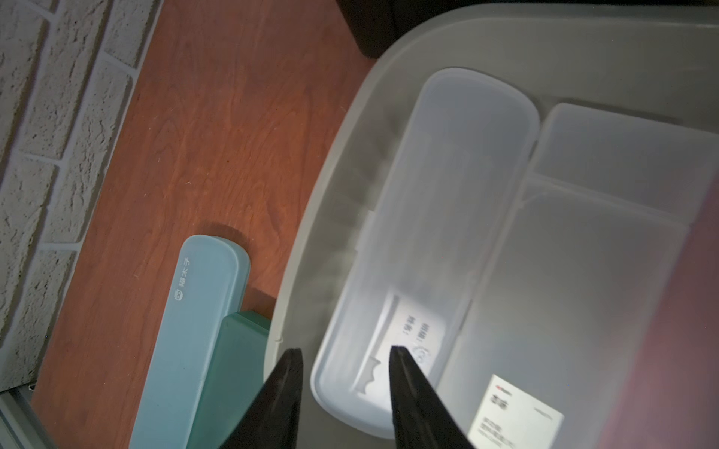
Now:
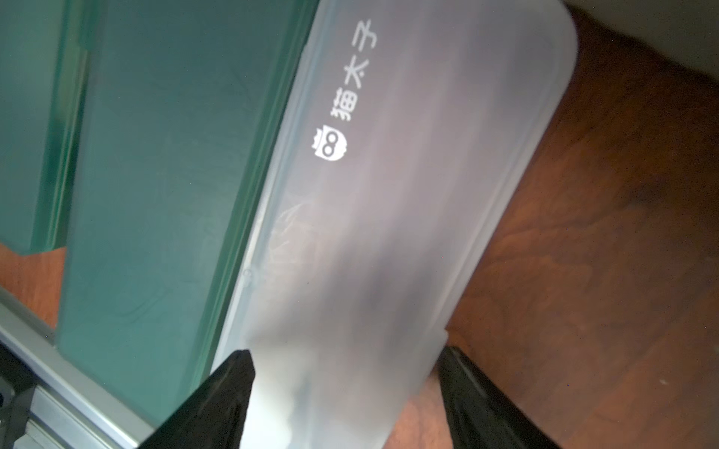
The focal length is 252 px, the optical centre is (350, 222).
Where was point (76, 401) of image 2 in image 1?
out of view
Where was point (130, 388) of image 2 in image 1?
out of view
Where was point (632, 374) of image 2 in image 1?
out of view
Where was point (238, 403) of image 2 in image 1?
on the gripper
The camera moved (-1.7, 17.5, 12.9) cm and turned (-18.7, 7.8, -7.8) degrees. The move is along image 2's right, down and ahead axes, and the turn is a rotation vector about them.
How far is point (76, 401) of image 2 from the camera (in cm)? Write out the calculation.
In image 1: out of view, so can't triangulate
Depth ≈ 15.5 cm
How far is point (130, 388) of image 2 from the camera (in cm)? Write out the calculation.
In image 1: out of view, so can't triangulate
Depth ≈ 11.5 cm
